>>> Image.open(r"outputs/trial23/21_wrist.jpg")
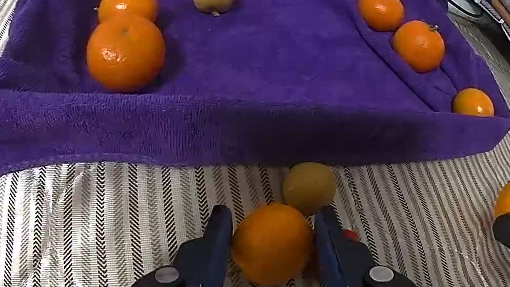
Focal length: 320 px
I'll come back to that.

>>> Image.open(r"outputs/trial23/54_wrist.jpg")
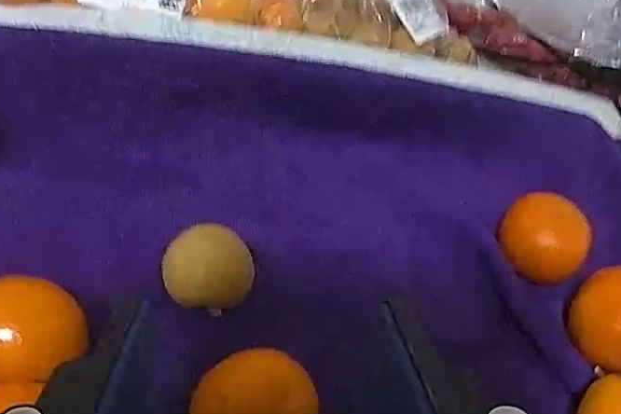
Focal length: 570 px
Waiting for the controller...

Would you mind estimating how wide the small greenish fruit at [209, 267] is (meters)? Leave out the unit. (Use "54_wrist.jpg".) 0.028
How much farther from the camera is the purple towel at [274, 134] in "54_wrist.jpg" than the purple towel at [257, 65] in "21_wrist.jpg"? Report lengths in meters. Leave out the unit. 0.053
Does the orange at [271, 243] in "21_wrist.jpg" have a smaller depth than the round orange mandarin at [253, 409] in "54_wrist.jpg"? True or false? True.
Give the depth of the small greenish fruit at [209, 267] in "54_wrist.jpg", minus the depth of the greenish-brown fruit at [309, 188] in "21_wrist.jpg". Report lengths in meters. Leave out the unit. 0.029
